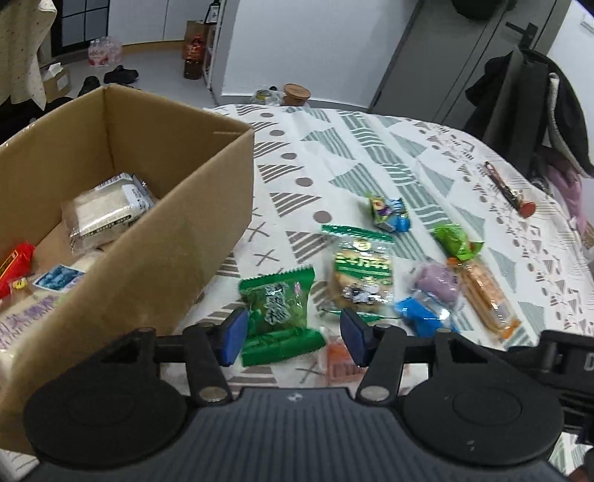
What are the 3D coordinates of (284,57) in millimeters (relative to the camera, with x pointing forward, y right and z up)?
(1098, -45, 911)

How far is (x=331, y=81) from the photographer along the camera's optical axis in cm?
129.6

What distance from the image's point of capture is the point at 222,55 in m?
1.037

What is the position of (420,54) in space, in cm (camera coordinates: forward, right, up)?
(109.1, 66.8, 102.4)

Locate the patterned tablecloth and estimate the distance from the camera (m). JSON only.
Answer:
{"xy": [371, 148], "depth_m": 0.366}

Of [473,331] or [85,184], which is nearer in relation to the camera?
[85,184]

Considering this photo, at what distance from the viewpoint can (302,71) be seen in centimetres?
119.5

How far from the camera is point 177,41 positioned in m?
1.633

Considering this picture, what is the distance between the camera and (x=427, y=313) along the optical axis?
18.8cm

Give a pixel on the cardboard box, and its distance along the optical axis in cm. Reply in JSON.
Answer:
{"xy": [155, 259], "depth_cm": 10.8}

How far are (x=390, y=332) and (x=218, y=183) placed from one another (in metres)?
0.106

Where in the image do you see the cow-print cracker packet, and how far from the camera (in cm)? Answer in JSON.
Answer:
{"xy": [362, 280], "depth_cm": 19.3}

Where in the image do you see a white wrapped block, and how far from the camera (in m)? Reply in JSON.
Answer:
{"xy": [105, 211], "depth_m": 0.164}

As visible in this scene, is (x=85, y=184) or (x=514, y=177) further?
(x=514, y=177)

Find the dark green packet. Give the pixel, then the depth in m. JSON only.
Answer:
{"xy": [277, 314], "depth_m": 0.158}

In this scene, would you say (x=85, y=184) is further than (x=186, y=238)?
Yes

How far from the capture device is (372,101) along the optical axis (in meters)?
1.486

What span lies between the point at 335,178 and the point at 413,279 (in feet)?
0.456

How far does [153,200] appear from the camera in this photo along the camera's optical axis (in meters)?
0.202

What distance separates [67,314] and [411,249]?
0.902 ft

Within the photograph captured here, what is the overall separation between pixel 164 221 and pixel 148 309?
0.042 meters

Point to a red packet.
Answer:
(15,265)

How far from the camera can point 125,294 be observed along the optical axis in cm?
9.5
